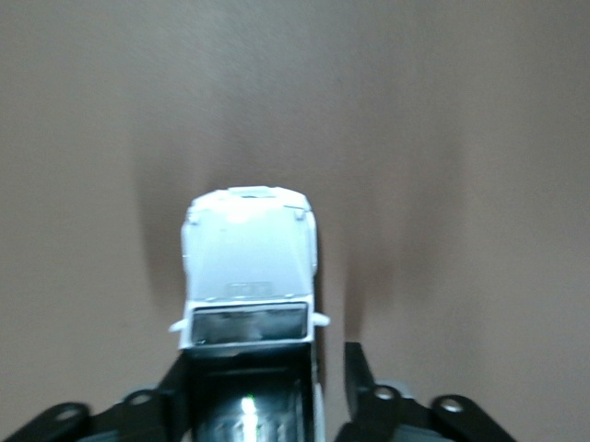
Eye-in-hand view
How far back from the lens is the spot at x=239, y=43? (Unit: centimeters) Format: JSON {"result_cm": 14.9}
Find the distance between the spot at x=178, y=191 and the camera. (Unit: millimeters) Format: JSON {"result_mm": 155}
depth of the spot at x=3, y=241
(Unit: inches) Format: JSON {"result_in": 6.1}
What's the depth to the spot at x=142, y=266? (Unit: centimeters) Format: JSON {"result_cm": 15.8}
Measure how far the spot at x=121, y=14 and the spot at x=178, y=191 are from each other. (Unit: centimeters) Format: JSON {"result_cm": 7.6}
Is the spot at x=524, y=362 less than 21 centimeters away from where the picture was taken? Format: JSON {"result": true}
